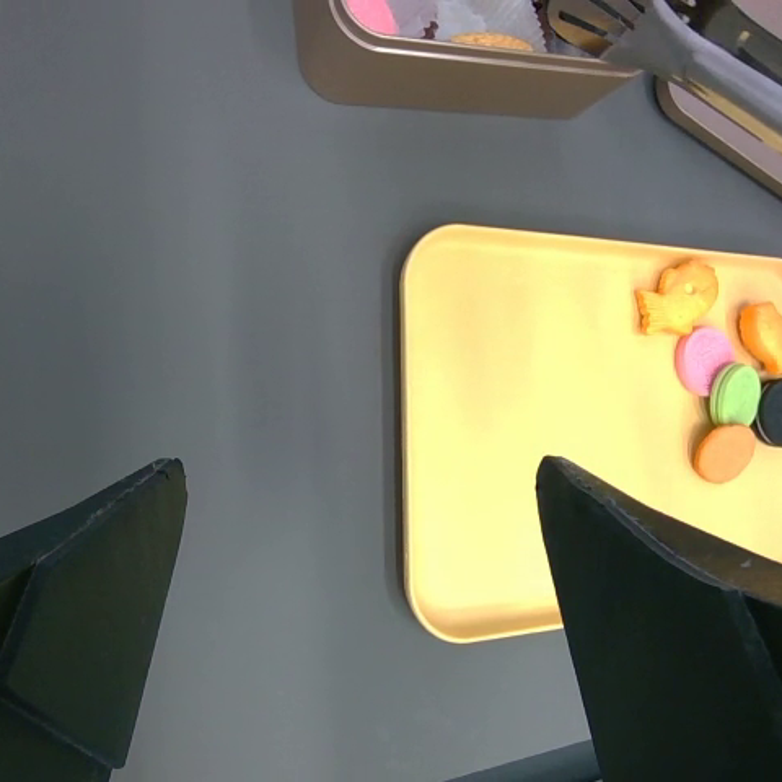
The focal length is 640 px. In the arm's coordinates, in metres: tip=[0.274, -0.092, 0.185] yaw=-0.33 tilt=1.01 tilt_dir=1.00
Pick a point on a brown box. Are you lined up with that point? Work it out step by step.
Brown box: at (359, 65)
Going straight down, the gripper lands at: (240, 463)
Offset right in the image ~ 0.046 m
Offset up in the image ~ 0.187 m
Image right, in the arm's axes = (cos(yaw), sin(yaw)) = (cos(-0.33), sin(-0.33)) = (0.946, -0.324)
Image up, in the arm's axes = (-sin(yaw), cos(yaw)) = (0.324, 0.946)
Move = offset right * image right + offset up * image up = 0.046 * (0.946, -0.324) + 0.187 * (0.324, 0.946) = (0.104, 0.162) m
Goal = tip + move = (0.274, -0.092) + (0.104, 0.162) = (0.378, 0.070) m
Distance to move = sqrt(0.104**2 + 0.162**2) = 0.193 m
Lined up (within 0.02 m)? 0.193 >= 0.02, so no
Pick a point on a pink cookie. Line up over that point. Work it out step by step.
Pink cookie: at (702, 351)
Going straight down, the gripper lands at: (240, 463)
Offset right in the image ~ 0.289 m
Offset up in the image ~ 0.068 m
Image right, in the arm's axes = (cos(yaw), sin(yaw)) = (cos(-0.33), sin(-0.33)) = (0.946, -0.324)
Image up, in the arm's axes = (-sin(yaw), cos(yaw)) = (0.324, 0.946)
Move = offset right * image right + offset up * image up = 0.289 * (0.946, -0.324) + 0.068 * (0.324, 0.946) = (0.295, -0.029) m
Goal = tip + move = (0.274, -0.092) + (0.295, -0.029) = (0.569, -0.121) m
Distance to move = sqrt(0.295**2 + (-0.029)**2) = 0.296 m
Lined up before the move (within 0.02 m)? 0.296 >= 0.02, so no
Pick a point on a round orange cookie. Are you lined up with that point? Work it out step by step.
Round orange cookie: at (725, 452)
Going straight down, the gripper lands at: (240, 463)
Offset right in the image ~ 0.302 m
Offset up in the image ~ 0.004 m
Image right, in the arm's axes = (cos(yaw), sin(yaw)) = (cos(-0.33), sin(-0.33)) = (0.946, -0.324)
Image up, in the arm's axes = (-sin(yaw), cos(yaw)) = (0.324, 0.946)
Move = offset right * image right + offset up * image up = 0.302 * (0.946, -0.324) + 0.004 * (0.324, 0.946) = (0.287, -0.094) m
Goal = tip + move = (0.274, -0.092) + (0.287, -0.094) = (0.561, -0.186) m
Distance to move = sqrt(0.287**2 + (-0.094)**2) = 0.302 m
Lined up (within 0.02 m)? 0.302 >= 0.02, so no
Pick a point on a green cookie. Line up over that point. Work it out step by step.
Green cookie: at (735, 386)
Going straight down, the gripper lands at: (240, 463)
Offset right in the image ~ 0.307 m
Offset up in the image ~ 0.045 m
Image right, in the arm's axes = (cos(yaw), sin(yaw)) = (cos(-0.33), sin(-0.33)) = (0.946, -0.324)
Image up, in the arm's axes = (-sin(yaw), cos(yaw)) = (0.324, 0.946)
Move = offset right * image right + offset up * image up = 0.307 * (0.946, -0.324) + 0.045 * (0.324, 0.946) = (0.305, -0.057) m
Goal = tip + move = (0.274, -0.092) + (0.305, -0.057) = (0.579, -0.149) m
Distance to move = sqrt(0.305**2 + (-0.057)**2) = 0.310 m
Lined up before the move (within 0.02 m)? 0.310 >= 0.02, so no
